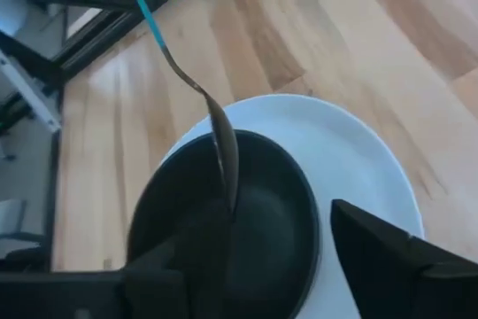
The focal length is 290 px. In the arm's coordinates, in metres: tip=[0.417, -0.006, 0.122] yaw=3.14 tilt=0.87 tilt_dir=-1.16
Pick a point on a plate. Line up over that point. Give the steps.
Plate: pixel (350, 167)
Where the gripper would land: (319, 234)
Gap right in the picture ≈ 0.015 m
Gap up in the picture ≈ 0.065 m
Picture right, in the arm's axes = (cos(yaw), sin(yaw)) = (cos(3.14), sin(3.14)) = (-1.000, 0.002)
Picture up, in the arm's axes = (-sin(yaw), cos(yaw)) = (-0.002, -1.000)
Move = gap right × picture right + gap up × picture up = 0.015 × (-1.000, 0.002) + 0.065 × (-0.002, -1.000) = (-0.015, -0.065) m
Target = tip + move = (0.417, -0.006) + (-0.015, -0.065) = (0.402, -0.071) m
Length of the move = √((-0.015)² + (-0.065)²) = 0.067 m
Lined up before the move (within 0.02 m)? 0.067 ≥ 0.02, so no
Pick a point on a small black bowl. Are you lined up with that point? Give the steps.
Small black bowl: pixel (275, 227)
Where the gripper would land: (319, 234)
Gap right in the picture ≈ -0.050 m
Gap up in the picture ≈ 0.020 m
Picture right, in the arm's axes = (cos(yaw), sin(yaw)) = (cos(3.14), sin(3.14)) = (-1.000, 0.002)
Picture up, in the arm's axes = (-sin(yaw), cos(yaw)) = (-0.002, -1.000)
Move = gap right × picture right + gap up × picture up = -0.050 × (-1.000, 0.002) + 0.020 × (-0.002, -1.000) = (0.050, -0.020) m
Target = tip + move = (0.417, -0.006) + (0.050, -0.020) = (0.467, -0.026) m
Length of the move = √(0.050² + (-0.020)²) = 0.054 m
Lined up (within 0.02 m)? 0.054 ≥ 0.02, so no
